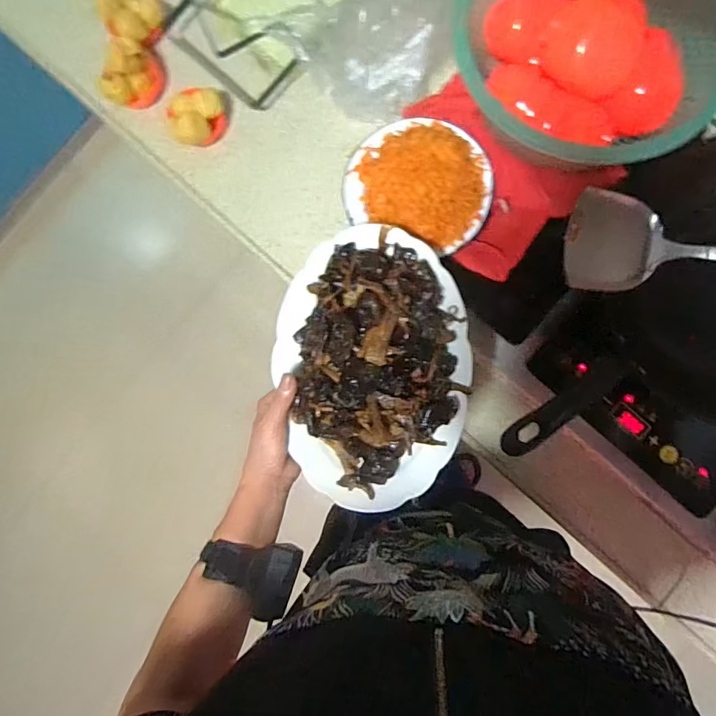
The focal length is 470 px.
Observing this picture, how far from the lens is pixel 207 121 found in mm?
674

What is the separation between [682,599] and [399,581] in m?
0.482

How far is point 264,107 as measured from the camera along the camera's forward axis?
26.96 inches

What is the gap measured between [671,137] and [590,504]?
17.86 inches

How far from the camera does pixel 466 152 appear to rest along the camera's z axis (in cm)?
53.8

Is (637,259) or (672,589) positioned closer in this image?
(637,259)

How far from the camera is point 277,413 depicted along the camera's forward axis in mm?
492

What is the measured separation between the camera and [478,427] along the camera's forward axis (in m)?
0.641

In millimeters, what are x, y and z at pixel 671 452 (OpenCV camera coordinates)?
(383, 115, 548)

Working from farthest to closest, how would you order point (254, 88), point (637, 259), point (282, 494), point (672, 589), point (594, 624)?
point (254, 88)
point (672, 589)
point (282, 494)
point (637, 259)
point (594, 624)

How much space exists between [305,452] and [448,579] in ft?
0.661

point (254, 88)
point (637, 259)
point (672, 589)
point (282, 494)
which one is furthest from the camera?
point (254, 88)

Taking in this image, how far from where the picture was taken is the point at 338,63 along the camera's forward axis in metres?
0.633

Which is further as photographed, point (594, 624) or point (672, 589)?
point (672, 589)

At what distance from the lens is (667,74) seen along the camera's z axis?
0.474 m

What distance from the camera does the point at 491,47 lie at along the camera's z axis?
52.5 centimetres

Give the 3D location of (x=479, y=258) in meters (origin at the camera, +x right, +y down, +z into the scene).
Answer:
(0.146, -0.118, 0.546)

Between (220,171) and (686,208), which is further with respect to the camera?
(220,171)

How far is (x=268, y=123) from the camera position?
2.271ft

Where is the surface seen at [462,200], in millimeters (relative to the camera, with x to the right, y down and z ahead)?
(120, -179, 525)

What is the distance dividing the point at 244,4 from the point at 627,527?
918mm

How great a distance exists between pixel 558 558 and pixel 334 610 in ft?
0.697

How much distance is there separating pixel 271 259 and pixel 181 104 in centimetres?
24.8
